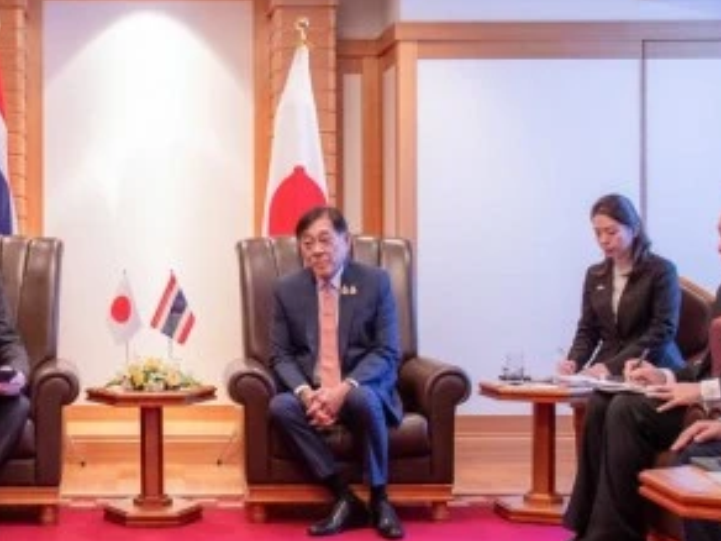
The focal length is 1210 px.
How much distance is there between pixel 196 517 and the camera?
4.95m

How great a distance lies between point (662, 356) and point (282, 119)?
9.07 feet

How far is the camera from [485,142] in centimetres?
711

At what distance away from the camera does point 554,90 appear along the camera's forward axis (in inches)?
283

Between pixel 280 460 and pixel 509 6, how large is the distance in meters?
3.38

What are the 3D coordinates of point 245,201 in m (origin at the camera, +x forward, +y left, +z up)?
(7.31, 0.70, 0.42)

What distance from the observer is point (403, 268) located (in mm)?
5581

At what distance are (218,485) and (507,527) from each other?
4.98ft

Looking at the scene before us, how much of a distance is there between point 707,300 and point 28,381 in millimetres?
2929

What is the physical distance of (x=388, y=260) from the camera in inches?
220

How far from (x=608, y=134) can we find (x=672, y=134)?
38 centimetres

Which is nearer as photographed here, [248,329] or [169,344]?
[248,329]

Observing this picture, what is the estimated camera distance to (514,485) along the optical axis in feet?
20.2

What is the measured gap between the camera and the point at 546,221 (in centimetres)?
715

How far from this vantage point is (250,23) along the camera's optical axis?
738 cm

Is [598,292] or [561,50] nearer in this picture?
[598,292]

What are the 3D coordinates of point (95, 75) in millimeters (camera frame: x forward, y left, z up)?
(7167, 1590, 1177)

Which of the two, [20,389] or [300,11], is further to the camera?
[300,11]

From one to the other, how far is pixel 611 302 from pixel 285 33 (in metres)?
2.90

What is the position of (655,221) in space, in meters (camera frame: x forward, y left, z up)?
(7.28, -1.62, 0.27)

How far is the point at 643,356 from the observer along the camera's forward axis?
4.96m
